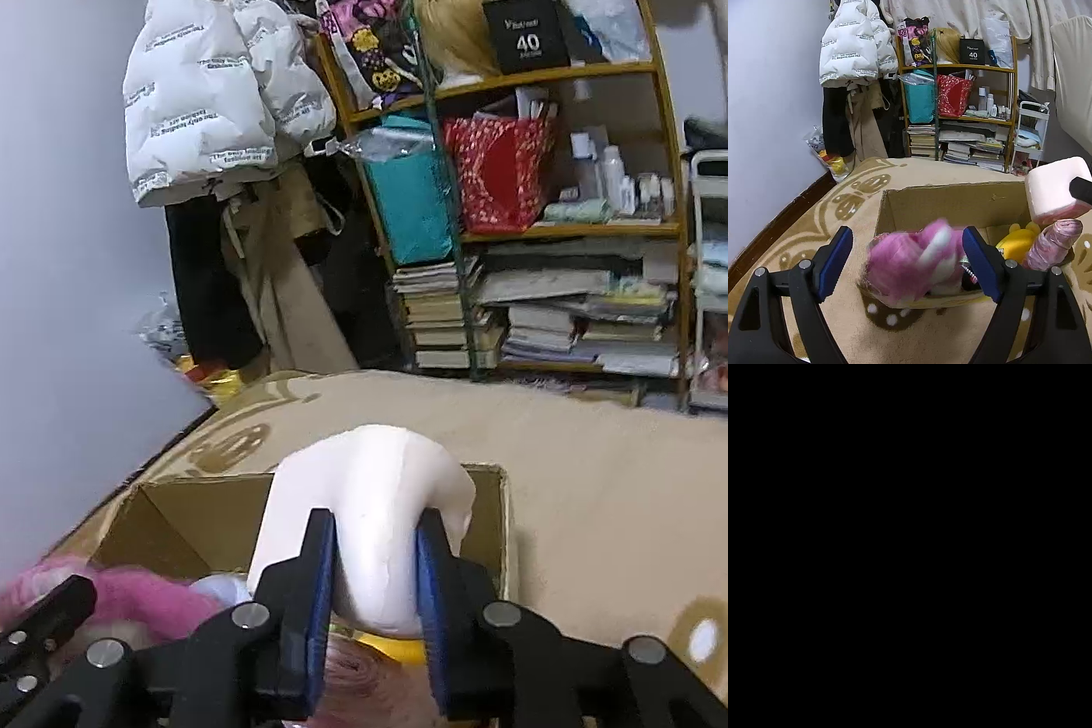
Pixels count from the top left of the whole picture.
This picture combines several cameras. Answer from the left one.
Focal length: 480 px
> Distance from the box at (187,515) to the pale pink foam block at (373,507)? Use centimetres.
23.7
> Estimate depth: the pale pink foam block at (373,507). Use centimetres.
11.2
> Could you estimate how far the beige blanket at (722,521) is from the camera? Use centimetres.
25.0
